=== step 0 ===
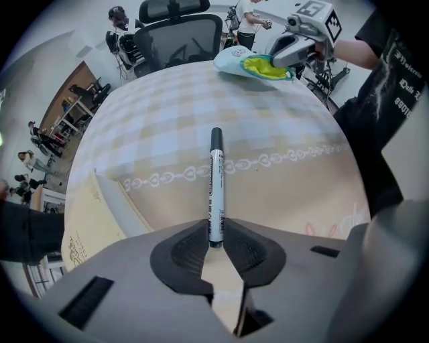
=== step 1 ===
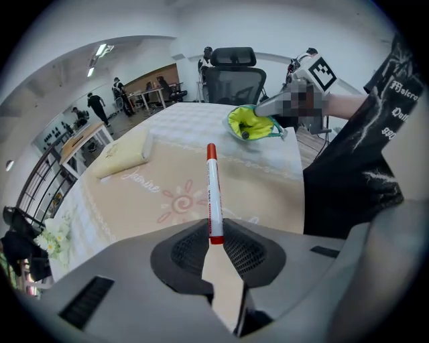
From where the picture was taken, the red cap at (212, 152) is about 15.6 centimetres away.
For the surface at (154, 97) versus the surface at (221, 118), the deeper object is the surface at (154, 97).
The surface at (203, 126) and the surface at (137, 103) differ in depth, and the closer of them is the surface at (203, 126).
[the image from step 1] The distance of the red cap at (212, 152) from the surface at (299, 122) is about 22.3 centimetres.
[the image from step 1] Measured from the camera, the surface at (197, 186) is 23.5 centimetres away.
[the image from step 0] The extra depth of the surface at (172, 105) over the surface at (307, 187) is 6.0 centimetres.
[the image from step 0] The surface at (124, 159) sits 14.3 centimetres from the camera.
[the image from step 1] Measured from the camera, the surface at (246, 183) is 23.8 centimetres away.
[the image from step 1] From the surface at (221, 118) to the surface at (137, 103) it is 585.3 centimetres.
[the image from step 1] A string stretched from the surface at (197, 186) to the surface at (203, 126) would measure 30.1 centimetres.
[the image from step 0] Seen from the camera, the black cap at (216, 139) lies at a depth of 14.1 centimetres.
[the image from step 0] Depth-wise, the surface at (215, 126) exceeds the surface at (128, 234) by 6.8 centimetres.
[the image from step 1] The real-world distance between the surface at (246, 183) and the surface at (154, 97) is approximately 529.5 centimetres.
